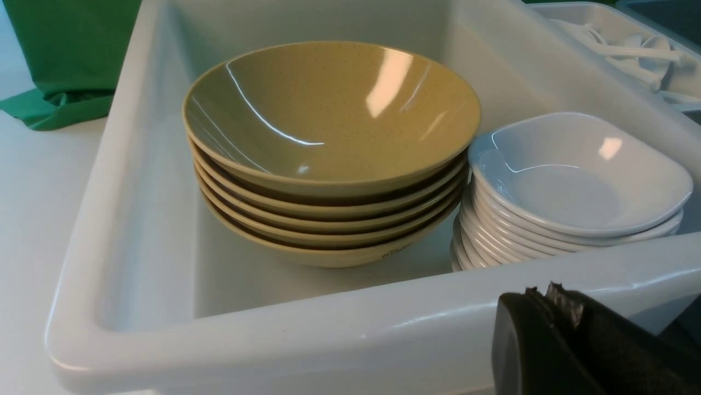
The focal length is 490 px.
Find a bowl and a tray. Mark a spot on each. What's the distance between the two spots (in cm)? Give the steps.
Bowl: pixel (332, 119), depth ≈ 47.6 cm
Tray: pixel (144, 309), depth ≈ 28.9 cm
Gap across the image ≈ 17.4 cm
Depth gap = 47.6 - 28.9 = 18.7 cm
Distance = √(gap across the image² + depth gap²) = √(17.4² + 18.7²) = 25.5 cm
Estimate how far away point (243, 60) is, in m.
0.45
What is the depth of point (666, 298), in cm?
24.0
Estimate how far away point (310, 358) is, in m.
0.22
